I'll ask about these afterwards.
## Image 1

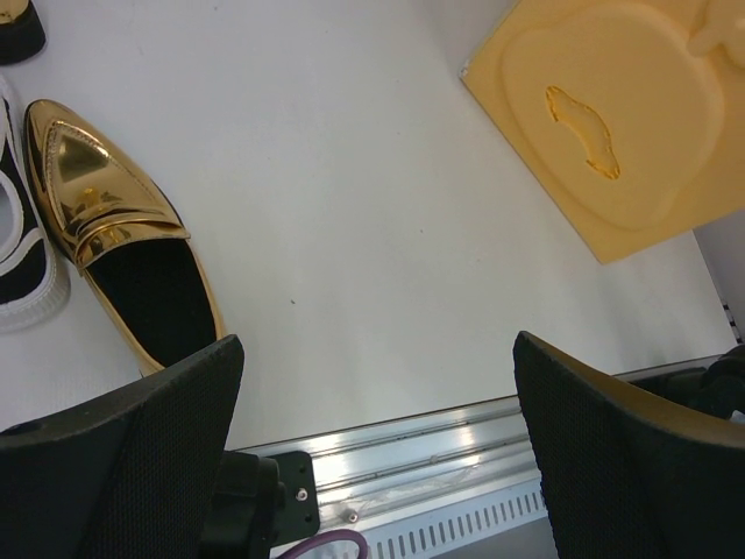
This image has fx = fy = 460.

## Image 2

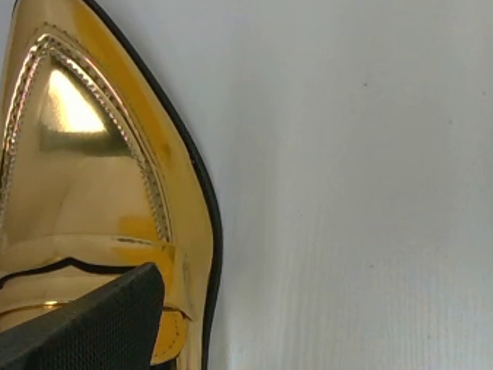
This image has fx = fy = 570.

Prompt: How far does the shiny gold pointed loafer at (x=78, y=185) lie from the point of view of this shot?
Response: 24.5 cm.

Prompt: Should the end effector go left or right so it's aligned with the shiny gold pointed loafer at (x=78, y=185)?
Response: Left.

